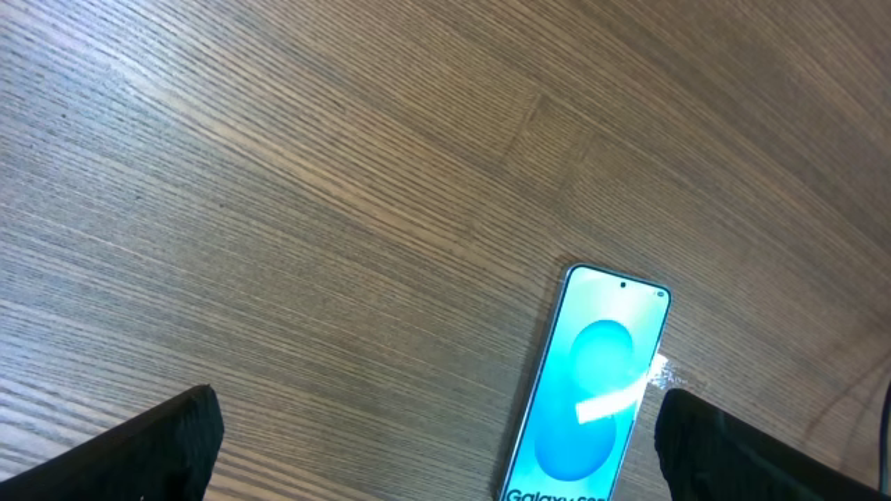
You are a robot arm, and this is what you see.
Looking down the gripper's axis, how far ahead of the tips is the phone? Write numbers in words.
Twelve centimetres
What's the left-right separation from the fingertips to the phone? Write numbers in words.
Right eight centimetres
